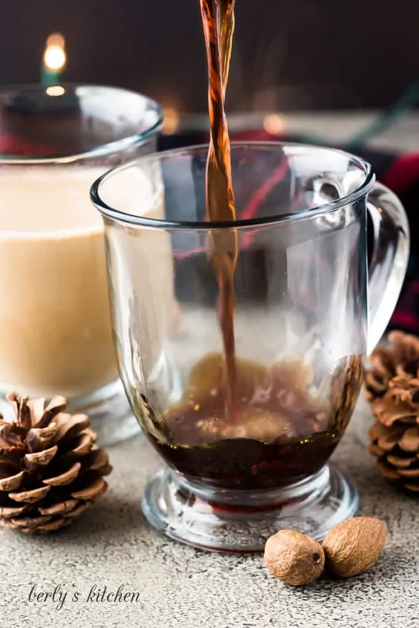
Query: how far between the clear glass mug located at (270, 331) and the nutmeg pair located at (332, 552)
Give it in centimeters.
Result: It comes to 7.6 cm.
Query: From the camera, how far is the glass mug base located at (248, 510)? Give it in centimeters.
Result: 50.1 cm from the camera.
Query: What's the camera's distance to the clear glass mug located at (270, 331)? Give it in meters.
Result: Maybe 0.497 m.
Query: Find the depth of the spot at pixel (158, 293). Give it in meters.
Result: 0.488 m, roughly.
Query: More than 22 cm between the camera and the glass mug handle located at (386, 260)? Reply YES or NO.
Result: YES
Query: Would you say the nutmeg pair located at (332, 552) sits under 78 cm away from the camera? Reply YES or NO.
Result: YES
